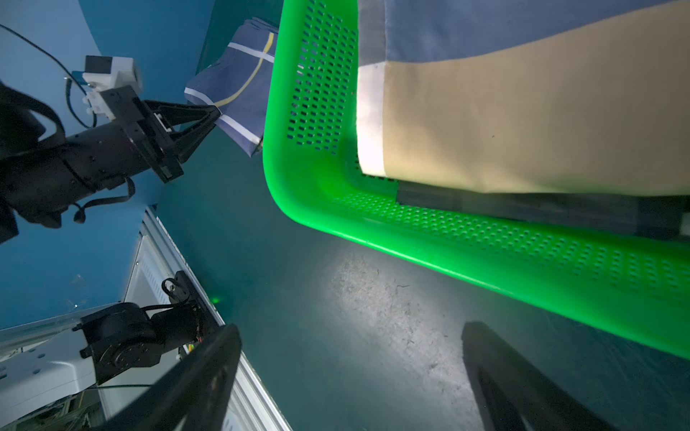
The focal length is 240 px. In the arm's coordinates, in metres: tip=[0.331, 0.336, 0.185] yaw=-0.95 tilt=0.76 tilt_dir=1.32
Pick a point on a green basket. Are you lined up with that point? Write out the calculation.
Green basket: at (614, 282)
Where the gripper would land if it went straight down: (433, 278)
Gap right in the picture ≈ 0.104 m
Gap up in the picture ≈ 0.019 m
Picture right, in the arm's axes = (cos(yaw), sin(yaw)) = (cos(-0.95), sin(-0.95)) = (0.582, -0.813)
Picture up, in the arm's axes = (-sin(yaw), cos(yaw)) = (0.813, 0.582)
Move = gap right × picture right + gap up × picture up = 0.104 × (0.582, -0.813) + 0.019 × (0.813, 0.582) = (0.076, -0.073) m
New position = tip + move = (0.331, 0.336) + (0.076, -0.073) = (0.407, 0.263) m
Distance to move = √(0.076² + (-0.073)²) = 0.105 m
Lined up (within 0.02 m)? 0.105 ≥ 0.02, so no
